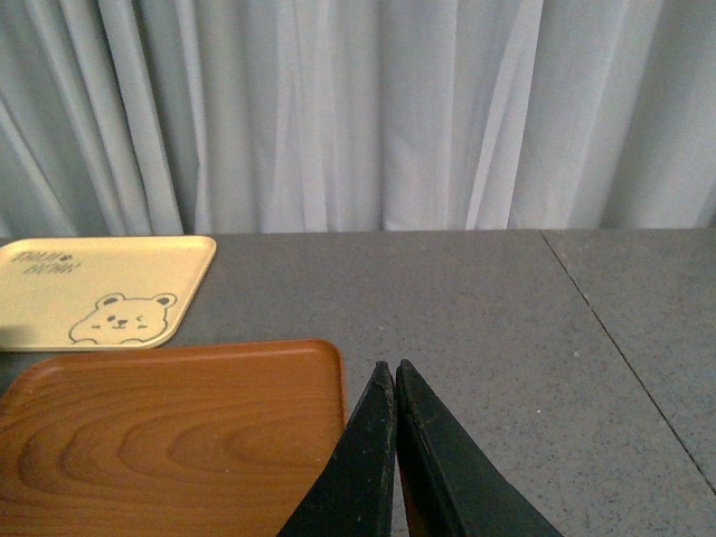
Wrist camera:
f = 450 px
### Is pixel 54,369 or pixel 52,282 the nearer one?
The closer one is pixel 54,369.

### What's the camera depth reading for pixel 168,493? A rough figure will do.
It's 33 cm away.

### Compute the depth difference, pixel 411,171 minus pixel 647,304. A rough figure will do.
9 cm farther.

